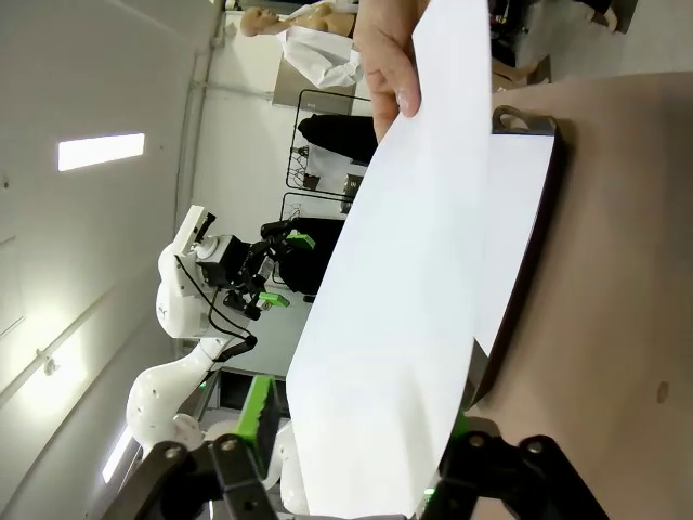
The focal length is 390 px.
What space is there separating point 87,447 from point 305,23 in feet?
11.09

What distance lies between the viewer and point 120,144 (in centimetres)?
253.6

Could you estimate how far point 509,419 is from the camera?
1.377 feet

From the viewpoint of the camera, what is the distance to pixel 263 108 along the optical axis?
12.624 feet

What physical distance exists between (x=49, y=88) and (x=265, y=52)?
8.507 ft

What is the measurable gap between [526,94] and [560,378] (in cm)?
38.4

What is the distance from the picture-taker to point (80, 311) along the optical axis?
2.35m

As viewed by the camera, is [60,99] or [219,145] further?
[219,145]

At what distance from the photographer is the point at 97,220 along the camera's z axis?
244.0cm

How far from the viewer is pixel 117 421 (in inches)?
117.55

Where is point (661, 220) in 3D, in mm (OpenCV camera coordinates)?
(242, -40, 237)

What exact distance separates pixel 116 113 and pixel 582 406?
308.4 cm

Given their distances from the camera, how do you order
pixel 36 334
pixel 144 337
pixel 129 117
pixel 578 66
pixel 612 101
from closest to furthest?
pixel 612 101
pixel 578 66
pixel 36 334
pixel 129 117
pixel 144 337

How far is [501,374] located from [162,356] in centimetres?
441.8

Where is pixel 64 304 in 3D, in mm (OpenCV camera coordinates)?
(-1929, 225, 2132)

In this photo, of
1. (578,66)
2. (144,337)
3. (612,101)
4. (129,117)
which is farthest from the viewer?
(144,337)

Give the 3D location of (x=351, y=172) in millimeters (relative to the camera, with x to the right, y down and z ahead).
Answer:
(-3, -1016, 3959)

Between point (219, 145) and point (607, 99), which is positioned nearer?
point (607, 99)

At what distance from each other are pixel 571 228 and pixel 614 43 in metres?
1.48

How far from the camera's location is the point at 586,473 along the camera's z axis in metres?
0.27

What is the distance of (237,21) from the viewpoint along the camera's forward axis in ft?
11.58

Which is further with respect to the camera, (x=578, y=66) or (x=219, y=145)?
(x=219, y=145)

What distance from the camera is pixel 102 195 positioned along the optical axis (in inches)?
95.63
